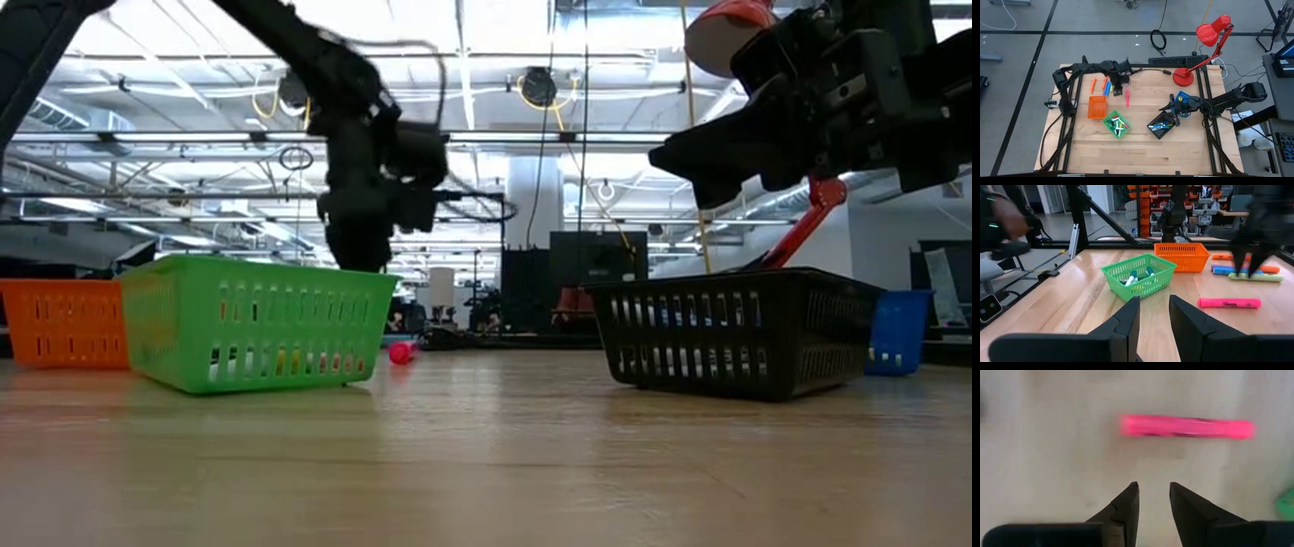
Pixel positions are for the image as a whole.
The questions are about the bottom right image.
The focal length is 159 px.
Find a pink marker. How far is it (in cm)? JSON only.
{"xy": [1186, 426], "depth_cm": 14.1}
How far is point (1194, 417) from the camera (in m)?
0.15
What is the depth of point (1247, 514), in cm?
17.2
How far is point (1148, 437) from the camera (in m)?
0.14
